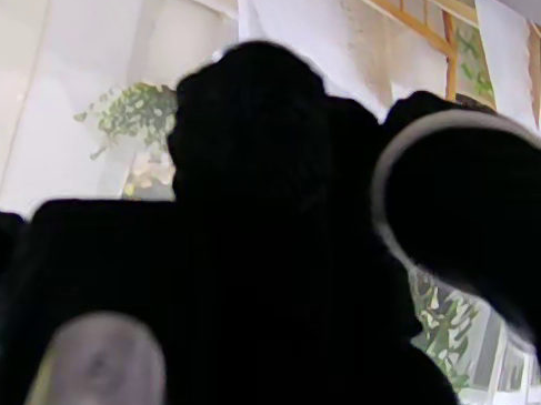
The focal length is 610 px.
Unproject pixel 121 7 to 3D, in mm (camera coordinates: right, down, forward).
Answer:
(-100, -132, 388)

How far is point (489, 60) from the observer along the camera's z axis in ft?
2.325

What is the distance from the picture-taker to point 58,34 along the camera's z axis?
14.17 inches

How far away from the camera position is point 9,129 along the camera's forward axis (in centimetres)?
35.0

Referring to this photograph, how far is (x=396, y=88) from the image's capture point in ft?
2.005

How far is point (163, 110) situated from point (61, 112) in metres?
0.081

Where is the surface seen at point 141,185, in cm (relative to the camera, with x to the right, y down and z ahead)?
(-9.3, -1.3, 43.1)

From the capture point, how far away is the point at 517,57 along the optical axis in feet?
2.311

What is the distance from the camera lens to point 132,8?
1.293ft

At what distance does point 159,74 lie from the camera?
0.419m

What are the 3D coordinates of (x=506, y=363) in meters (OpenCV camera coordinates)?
(0.329, 0.224, 0.946)

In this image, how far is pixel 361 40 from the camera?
0.558 meters

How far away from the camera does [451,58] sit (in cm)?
67.0
